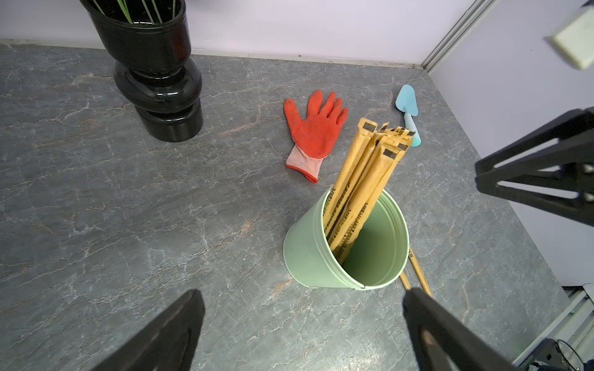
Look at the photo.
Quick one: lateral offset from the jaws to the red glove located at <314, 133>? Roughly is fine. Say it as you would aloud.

three centimetres to the right

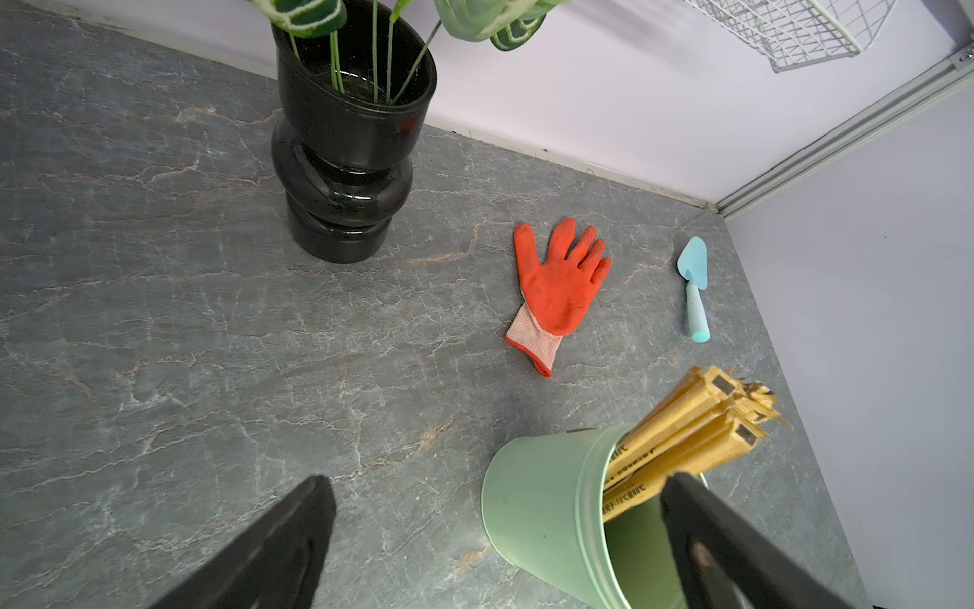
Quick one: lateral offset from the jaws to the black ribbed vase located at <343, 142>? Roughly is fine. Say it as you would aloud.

nine centimetres to the left

